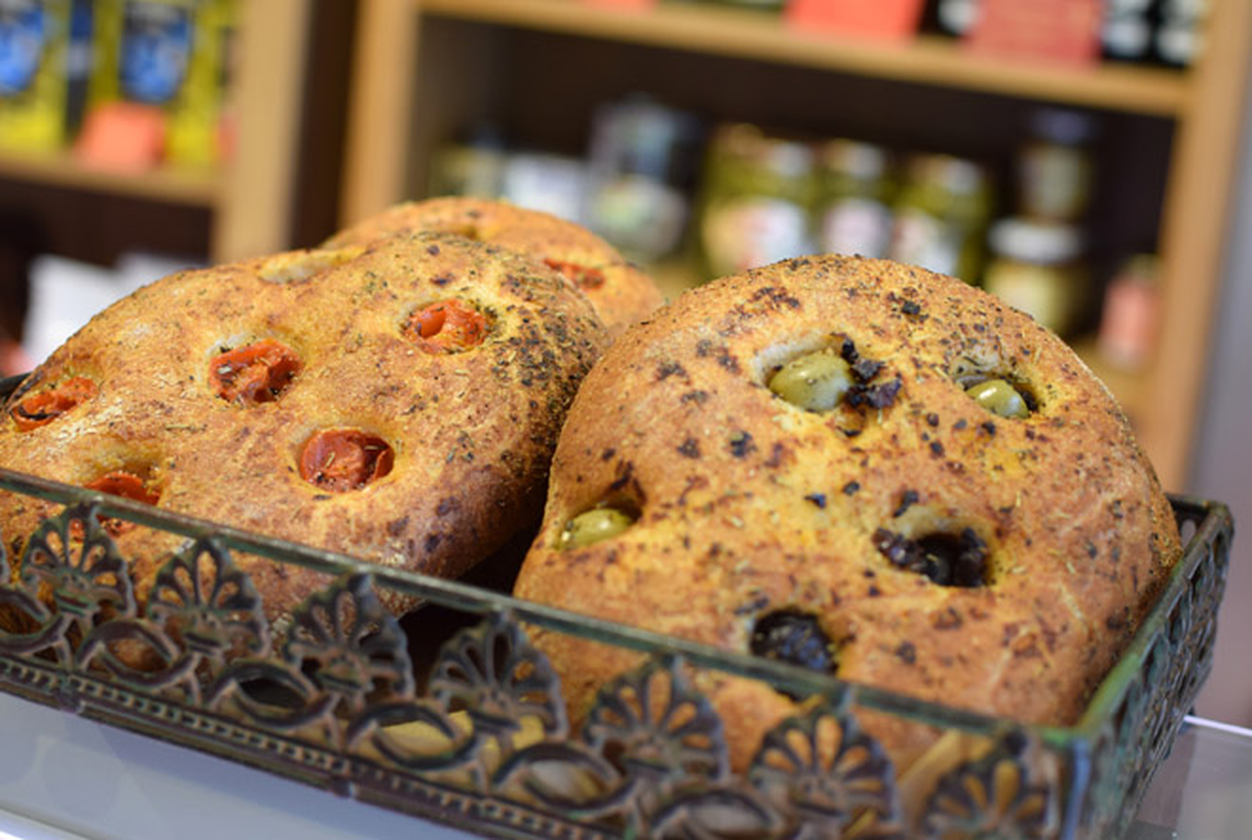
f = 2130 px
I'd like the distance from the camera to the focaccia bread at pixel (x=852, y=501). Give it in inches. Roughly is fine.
26 in
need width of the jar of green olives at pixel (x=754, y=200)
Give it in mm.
74 mm
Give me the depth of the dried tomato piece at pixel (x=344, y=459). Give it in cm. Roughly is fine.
72 cm
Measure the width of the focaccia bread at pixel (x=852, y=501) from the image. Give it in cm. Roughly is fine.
20 cm
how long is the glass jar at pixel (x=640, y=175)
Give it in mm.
117 mm
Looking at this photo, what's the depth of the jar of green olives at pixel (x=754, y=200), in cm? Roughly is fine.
145 cm
